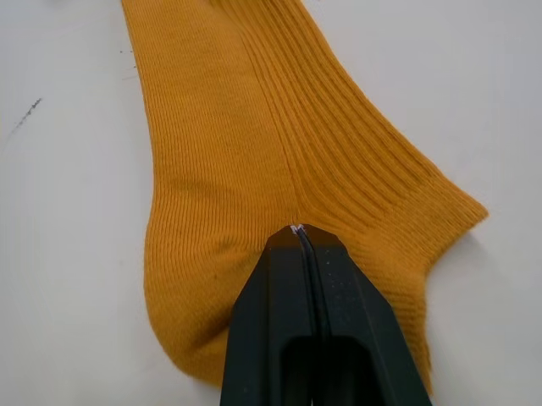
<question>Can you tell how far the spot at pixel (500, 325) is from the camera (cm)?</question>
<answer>About 9.4cm</answer>
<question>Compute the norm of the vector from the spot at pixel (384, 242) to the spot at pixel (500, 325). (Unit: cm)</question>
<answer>About 4.1cm</answer>
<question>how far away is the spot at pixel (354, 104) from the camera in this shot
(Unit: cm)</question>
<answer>About 11.6cm</answer>
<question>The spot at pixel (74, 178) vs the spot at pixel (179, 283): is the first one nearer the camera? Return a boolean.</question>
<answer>False</answer>
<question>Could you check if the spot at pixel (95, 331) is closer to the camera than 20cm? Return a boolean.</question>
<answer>True</answer>
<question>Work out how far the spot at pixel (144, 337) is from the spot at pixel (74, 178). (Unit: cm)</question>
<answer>About 6.2cm</answer>
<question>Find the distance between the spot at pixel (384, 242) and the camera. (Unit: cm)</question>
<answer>About 9.5cm</answer>
